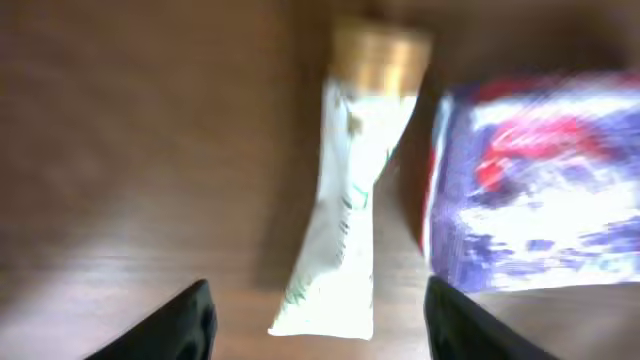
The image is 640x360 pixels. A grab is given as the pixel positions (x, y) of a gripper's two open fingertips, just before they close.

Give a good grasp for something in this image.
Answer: [[298, 195], [384, 210]]

